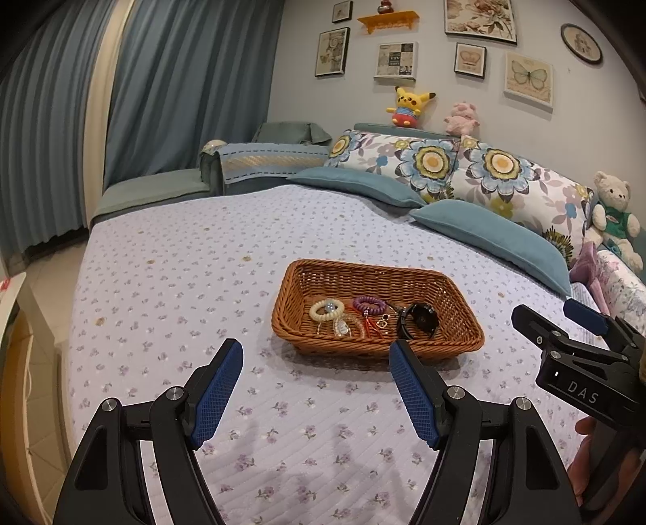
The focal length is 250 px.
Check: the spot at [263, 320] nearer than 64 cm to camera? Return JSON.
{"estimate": true}
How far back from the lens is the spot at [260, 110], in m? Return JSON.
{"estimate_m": 2.035}
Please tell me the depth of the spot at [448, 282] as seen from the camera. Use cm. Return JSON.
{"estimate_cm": 39.7}
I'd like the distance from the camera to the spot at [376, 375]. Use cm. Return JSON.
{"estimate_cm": 30.1}
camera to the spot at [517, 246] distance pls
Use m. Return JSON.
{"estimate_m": 0.597}
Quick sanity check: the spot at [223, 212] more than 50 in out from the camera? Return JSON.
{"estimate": false}
